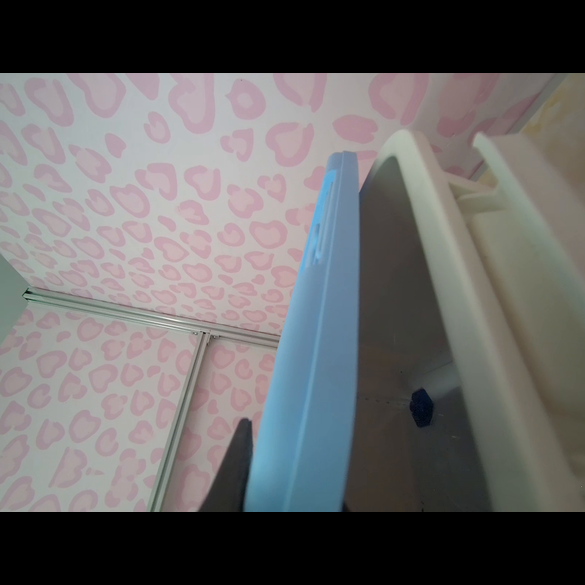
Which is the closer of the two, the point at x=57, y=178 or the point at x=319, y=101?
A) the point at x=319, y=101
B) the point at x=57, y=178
A) the point at x=319, y=101
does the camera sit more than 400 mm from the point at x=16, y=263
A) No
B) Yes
B) Yes
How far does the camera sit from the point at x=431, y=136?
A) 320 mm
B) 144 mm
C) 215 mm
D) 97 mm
A) 320 mm
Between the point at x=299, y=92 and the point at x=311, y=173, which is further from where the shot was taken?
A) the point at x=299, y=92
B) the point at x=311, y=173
B) the point at x=311, y=173
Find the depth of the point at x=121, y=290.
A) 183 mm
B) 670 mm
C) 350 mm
B) 670 mm
